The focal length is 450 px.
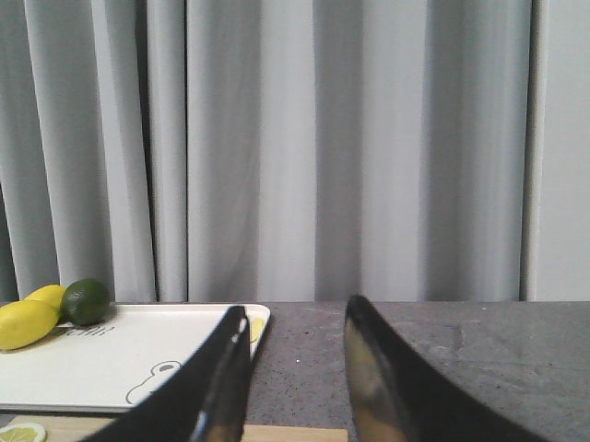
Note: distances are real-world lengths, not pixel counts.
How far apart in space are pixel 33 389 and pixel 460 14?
2.482 feet

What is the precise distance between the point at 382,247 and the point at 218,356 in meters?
0.693

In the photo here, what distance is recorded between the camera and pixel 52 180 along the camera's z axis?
77.0 cm

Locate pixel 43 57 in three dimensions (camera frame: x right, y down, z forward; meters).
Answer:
(-0.394, -0.243, 0.727)

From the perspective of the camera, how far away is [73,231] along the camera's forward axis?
2.606 ft

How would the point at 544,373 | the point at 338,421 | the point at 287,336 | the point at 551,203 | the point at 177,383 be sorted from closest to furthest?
the point at 177,383
the point at 338,421
the point at 544,373
the point at 287,336
the point at 551,203

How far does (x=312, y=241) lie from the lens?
753 millimetres

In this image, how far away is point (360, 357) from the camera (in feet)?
0.295

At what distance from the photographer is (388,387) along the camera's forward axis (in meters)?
0.073

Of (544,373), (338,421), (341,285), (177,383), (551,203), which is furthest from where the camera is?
(341,285)

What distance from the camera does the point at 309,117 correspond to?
2.340 ft

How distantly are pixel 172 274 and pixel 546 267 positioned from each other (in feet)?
1.961

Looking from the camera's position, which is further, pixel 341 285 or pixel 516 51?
pixel 341 285

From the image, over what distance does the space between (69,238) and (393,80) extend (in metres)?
0.604

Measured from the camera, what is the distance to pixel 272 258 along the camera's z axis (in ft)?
2.619

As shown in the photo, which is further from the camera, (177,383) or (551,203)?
(551,203)

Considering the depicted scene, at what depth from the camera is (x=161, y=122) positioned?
2.397 ft

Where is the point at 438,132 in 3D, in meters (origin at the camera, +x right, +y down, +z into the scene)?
(0.227, -0.122, 0.707)

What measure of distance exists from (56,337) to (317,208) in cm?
43.0

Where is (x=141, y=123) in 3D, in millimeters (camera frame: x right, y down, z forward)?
(-248, -143, 750)

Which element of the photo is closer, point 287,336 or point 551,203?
point 287,336

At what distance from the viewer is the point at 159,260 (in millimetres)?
787

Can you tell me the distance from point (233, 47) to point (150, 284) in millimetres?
423
